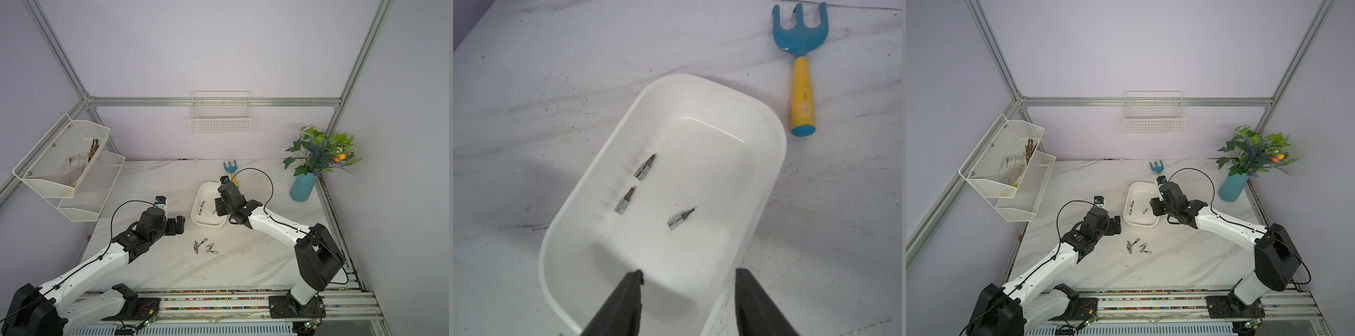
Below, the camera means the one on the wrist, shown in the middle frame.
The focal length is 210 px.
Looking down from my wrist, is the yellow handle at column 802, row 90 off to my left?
no
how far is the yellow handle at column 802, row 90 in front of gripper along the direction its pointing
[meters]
0.202 m
